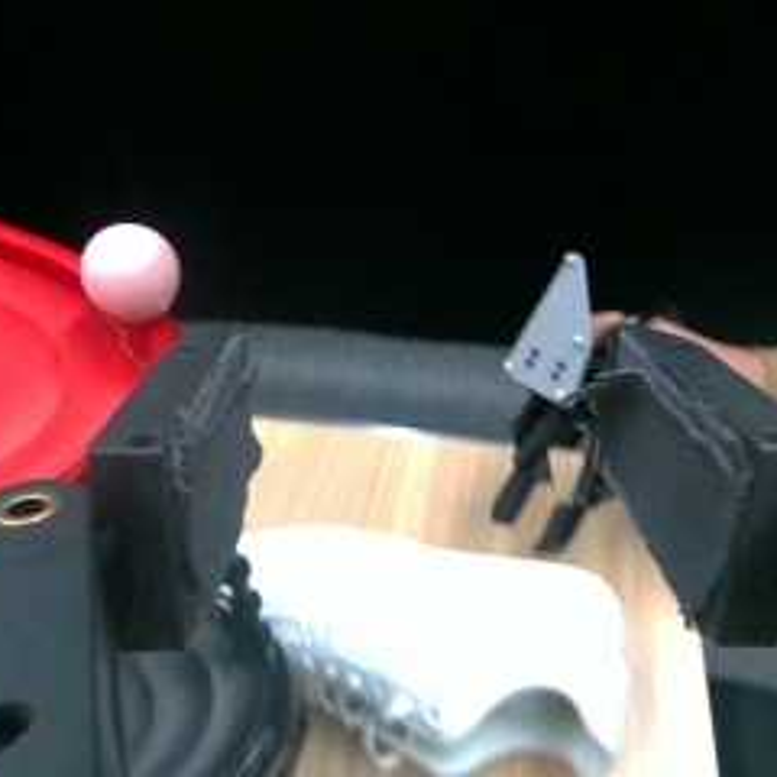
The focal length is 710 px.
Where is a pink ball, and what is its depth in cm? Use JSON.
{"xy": [127, 267], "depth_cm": 22.0}
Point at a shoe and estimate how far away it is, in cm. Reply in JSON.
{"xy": [458, 649], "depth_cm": 38.3}
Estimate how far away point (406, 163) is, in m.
1.021
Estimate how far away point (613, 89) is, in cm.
90.6
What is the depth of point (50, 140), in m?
1.092
